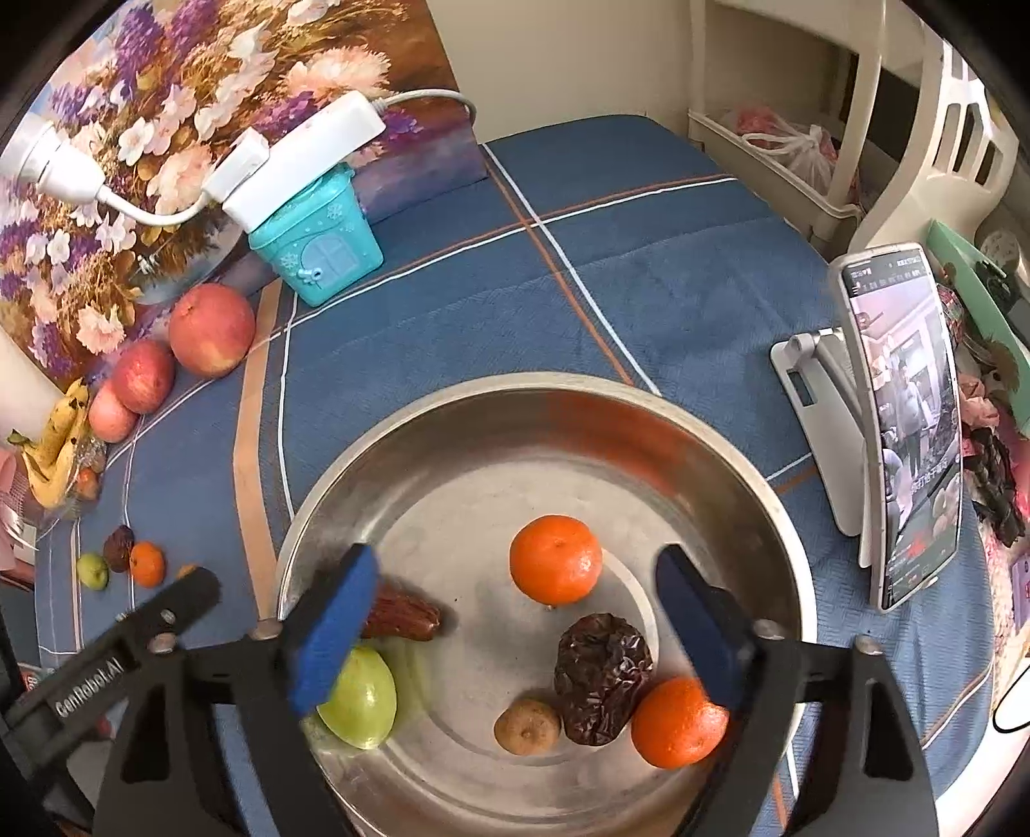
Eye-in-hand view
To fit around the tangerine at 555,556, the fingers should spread 0.035 m.
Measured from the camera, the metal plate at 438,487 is 0.186 m away.
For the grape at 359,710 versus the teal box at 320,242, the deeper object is the teal box.
